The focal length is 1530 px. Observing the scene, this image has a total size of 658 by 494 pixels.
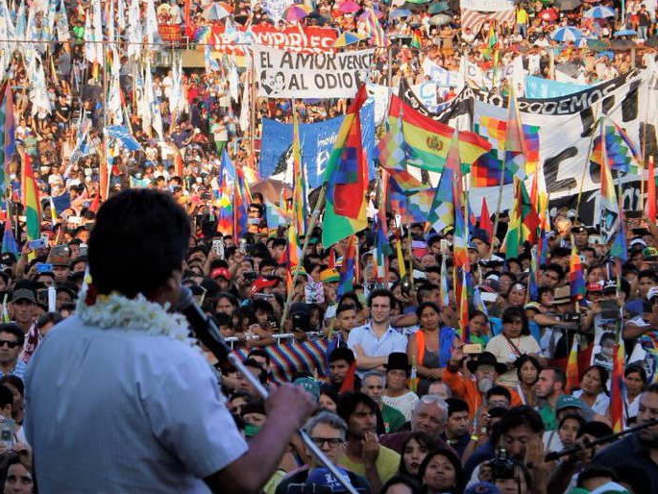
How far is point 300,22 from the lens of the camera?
36043mm

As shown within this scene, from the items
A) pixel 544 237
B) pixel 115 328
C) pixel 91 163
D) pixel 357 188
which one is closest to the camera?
pixel 115 328

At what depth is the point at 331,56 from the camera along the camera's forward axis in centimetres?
2176

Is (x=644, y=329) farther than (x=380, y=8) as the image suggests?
No

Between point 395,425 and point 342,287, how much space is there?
529 cm

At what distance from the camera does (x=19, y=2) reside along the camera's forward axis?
34.4m

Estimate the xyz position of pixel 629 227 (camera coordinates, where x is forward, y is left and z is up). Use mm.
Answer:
(19856, -3839, 250)

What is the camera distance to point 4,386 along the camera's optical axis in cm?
818

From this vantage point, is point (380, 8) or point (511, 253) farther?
point (380, 8)

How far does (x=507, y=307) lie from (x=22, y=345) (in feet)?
14.7

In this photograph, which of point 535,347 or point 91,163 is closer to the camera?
point 535,347

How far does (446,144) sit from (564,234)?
2865 millimetres

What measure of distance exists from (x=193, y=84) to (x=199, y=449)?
30487 mm

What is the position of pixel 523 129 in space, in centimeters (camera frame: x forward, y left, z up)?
(2001, -250, 152)

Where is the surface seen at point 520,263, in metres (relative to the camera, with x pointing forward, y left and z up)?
(16.56, -2.04, -0.18)

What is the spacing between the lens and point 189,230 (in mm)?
3270

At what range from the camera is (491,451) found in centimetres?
771

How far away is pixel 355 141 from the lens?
14.6m

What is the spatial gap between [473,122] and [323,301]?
6.91 meters

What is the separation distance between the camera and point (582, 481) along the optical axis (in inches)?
249

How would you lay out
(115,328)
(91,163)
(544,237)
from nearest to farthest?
(115,328), (544,237), (91,163)

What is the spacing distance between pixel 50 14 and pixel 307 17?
6.75 meters

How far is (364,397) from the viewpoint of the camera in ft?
26.3
